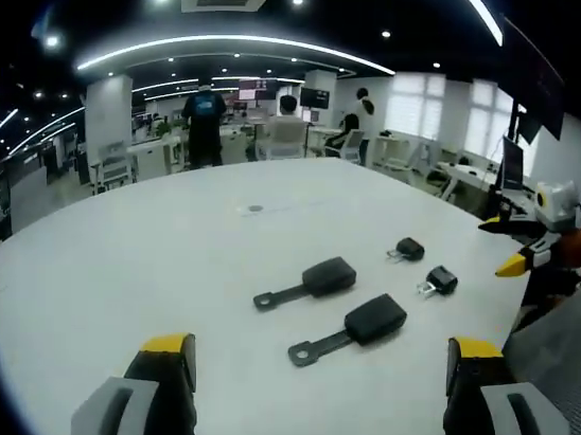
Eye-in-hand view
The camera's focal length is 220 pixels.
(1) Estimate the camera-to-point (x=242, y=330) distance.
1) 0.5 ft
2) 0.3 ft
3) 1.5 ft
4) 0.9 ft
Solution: 4
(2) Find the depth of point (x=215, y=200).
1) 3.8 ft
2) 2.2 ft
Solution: 2
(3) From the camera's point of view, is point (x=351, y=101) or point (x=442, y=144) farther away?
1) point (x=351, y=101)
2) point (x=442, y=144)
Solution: 1
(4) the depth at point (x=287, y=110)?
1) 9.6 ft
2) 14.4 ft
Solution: 1
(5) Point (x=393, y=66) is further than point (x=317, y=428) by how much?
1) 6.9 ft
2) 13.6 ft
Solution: 2
